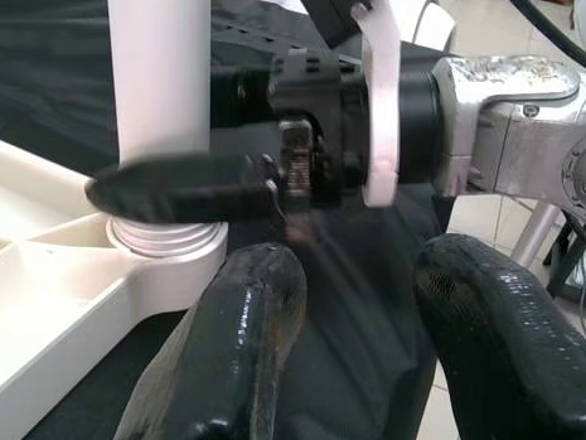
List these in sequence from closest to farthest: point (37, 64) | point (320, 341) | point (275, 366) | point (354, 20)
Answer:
point (275, 366) → point (354, 20) → point (320, 341) → point (37, 64)

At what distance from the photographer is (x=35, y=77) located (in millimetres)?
410

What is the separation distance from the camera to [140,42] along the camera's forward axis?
0.195 metres

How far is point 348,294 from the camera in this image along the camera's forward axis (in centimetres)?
27.5

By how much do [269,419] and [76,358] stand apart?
15.3 centimetres

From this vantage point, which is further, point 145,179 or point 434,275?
point 145,179

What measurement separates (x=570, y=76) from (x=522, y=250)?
2.842 feet

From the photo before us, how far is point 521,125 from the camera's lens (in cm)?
19.5

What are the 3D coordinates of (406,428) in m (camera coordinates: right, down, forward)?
(0.050, 0.091, 0.223)

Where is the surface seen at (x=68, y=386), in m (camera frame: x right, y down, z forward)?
(-0.088, 0.065, 0.204)

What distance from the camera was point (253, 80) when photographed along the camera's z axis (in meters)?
0.249

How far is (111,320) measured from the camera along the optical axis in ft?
0.697

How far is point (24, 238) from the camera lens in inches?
8.65

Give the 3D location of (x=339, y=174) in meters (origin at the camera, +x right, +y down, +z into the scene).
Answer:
(0.019, -0.019, 0.206)

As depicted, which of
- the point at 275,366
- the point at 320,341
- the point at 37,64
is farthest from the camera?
the point at 37,64

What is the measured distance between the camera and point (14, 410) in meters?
0.181

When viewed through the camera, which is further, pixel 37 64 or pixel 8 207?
pixel 37 64

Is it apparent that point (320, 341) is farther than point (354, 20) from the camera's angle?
Yes

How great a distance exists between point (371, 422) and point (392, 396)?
0.70 inches

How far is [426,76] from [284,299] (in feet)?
0.517

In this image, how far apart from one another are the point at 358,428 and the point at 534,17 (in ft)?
0.614

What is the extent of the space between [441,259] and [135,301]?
16.7cm

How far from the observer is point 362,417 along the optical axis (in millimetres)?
222
